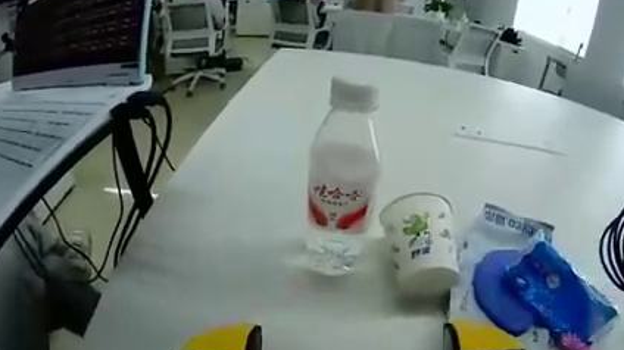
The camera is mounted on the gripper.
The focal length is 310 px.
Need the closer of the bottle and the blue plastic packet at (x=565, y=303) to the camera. The bottle
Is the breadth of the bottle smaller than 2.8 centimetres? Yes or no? No
